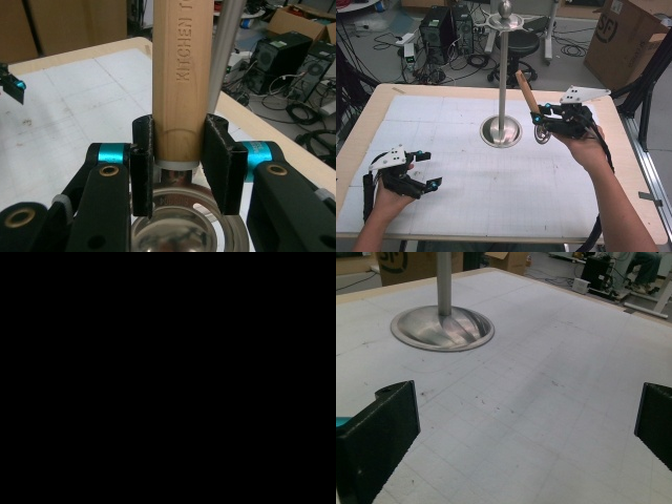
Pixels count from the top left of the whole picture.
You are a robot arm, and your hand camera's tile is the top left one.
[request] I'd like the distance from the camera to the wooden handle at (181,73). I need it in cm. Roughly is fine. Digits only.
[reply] 9
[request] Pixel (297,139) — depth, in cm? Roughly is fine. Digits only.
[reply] 131
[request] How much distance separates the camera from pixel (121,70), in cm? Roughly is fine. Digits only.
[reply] 56
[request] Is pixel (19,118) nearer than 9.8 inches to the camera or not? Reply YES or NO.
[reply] NO
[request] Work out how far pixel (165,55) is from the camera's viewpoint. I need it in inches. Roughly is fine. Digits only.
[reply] 3
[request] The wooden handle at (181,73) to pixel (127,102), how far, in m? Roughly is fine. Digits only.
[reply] 0.40
